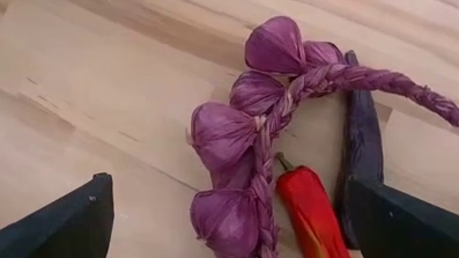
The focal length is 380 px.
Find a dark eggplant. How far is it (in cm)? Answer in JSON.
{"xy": [363, 140], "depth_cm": 30.2}
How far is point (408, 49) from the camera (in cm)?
34.0
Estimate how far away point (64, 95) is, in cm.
37.1
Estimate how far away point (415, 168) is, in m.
0.316
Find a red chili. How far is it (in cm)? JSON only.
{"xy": [319, 233], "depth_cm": 28.7}
